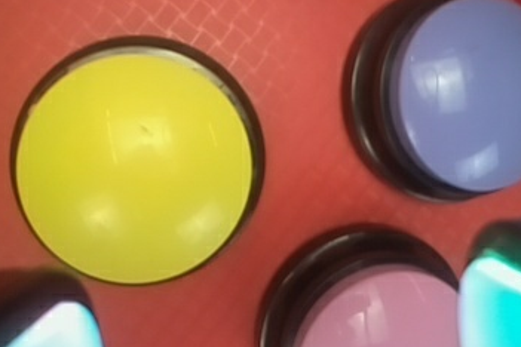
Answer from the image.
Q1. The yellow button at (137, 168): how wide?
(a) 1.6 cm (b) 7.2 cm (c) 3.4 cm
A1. b

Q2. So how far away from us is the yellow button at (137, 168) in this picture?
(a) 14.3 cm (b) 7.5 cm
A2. a

